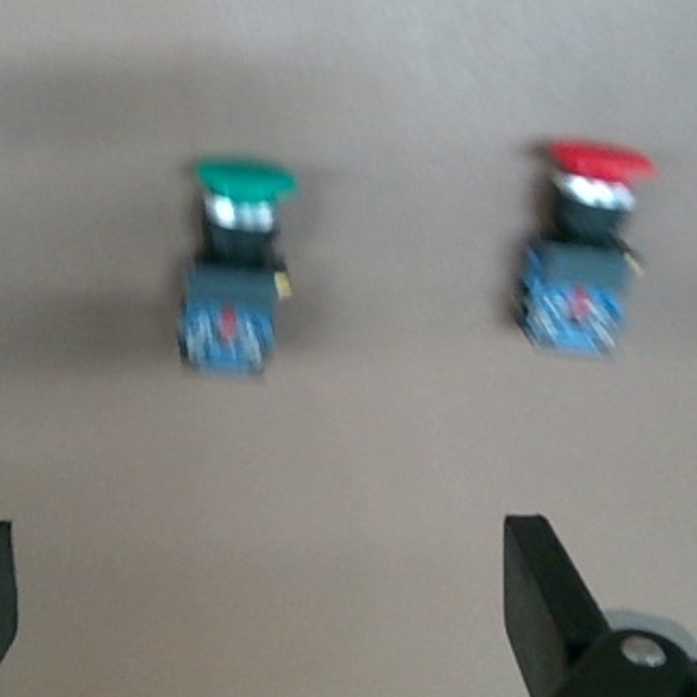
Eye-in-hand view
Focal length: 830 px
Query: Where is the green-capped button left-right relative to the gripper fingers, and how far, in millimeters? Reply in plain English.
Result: Approximately 15 mm to the left.
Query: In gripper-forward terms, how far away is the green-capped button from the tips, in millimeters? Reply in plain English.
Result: Estimated 149 mm.
